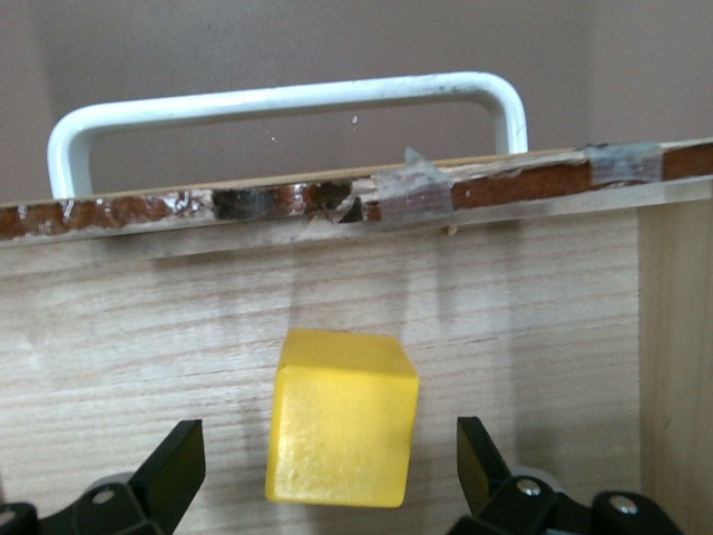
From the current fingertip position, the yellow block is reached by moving 0.6 centimeters to the right, 2.3 centimeters up and 2.0 centimeters back.
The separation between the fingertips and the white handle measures 13.6 centimeters.
